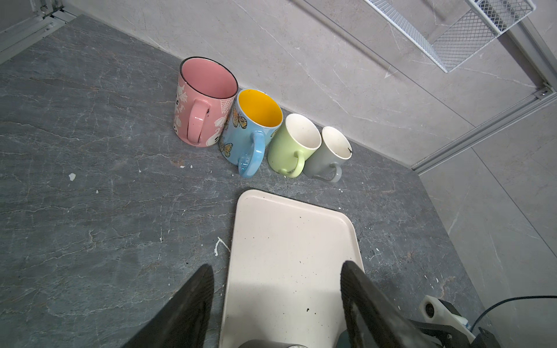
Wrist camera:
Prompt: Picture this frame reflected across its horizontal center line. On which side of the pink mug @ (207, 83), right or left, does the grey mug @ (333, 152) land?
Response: right

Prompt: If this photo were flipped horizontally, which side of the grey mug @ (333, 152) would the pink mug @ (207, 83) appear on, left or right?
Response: right

